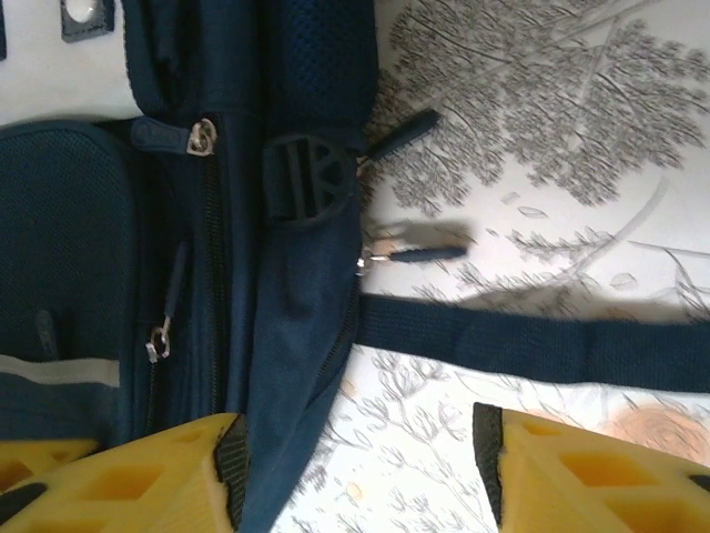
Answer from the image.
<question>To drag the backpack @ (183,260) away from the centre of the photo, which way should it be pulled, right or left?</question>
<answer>left</answer>
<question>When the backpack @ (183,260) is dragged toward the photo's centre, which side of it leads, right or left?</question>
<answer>right</answer>
